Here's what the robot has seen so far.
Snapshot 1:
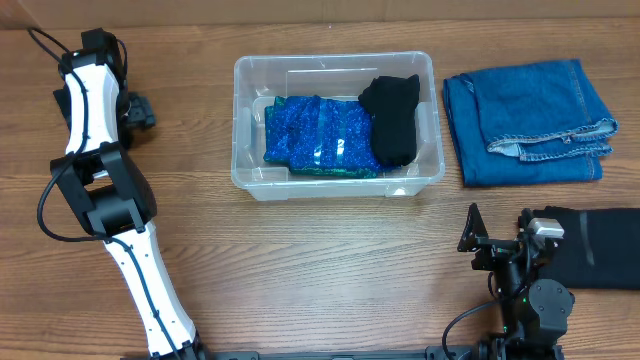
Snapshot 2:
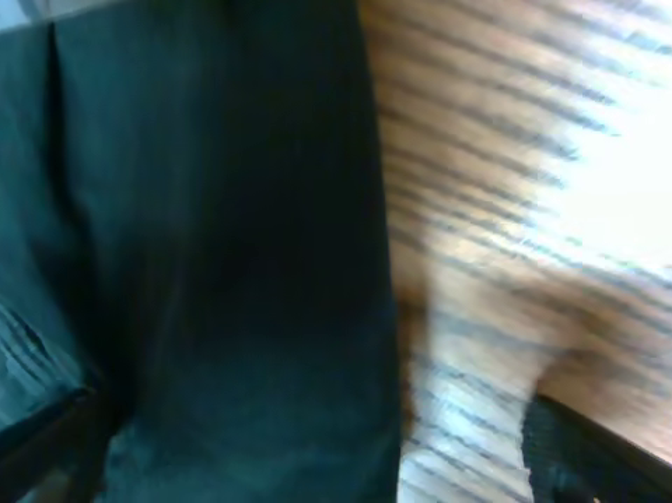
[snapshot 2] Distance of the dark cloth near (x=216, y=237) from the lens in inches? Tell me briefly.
I'd say 3.8 inches.

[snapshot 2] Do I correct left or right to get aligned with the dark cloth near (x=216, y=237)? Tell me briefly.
Left, judging by the image.

